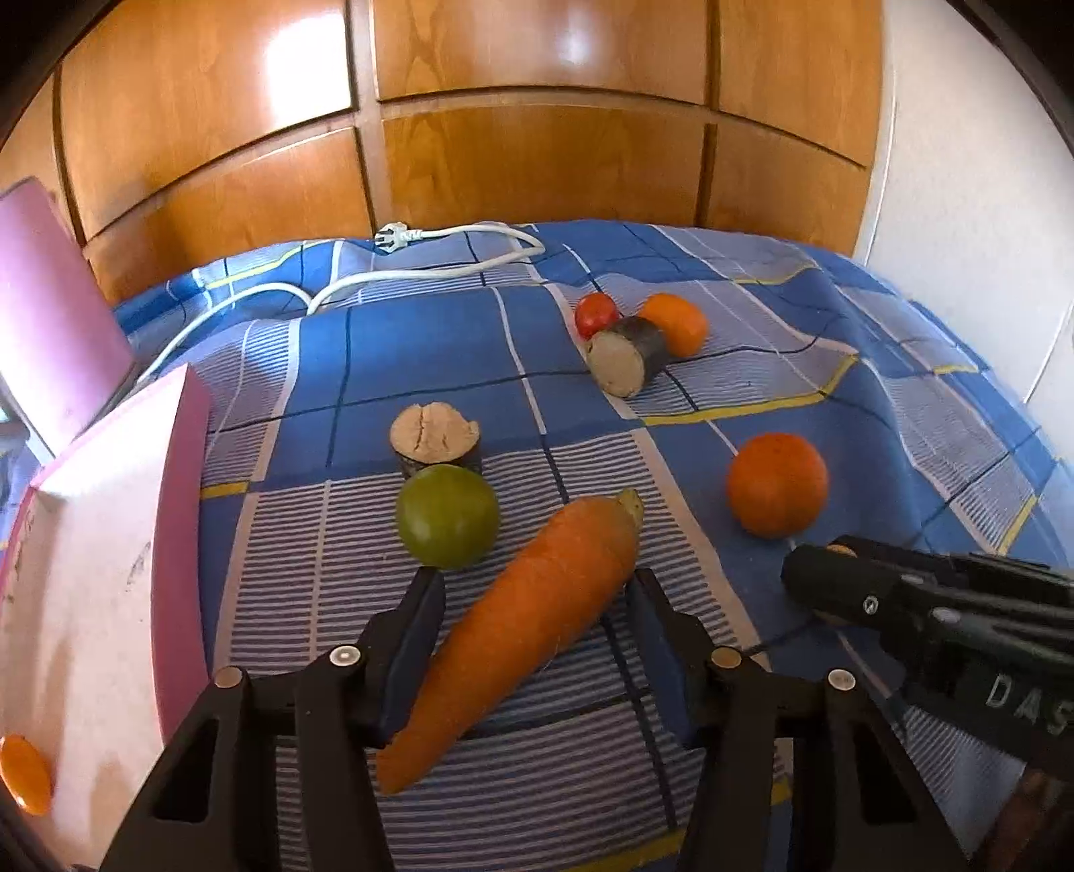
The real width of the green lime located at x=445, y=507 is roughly 31mm.
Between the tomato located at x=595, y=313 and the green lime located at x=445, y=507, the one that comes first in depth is the green lime.
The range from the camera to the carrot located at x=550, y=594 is 100mm.
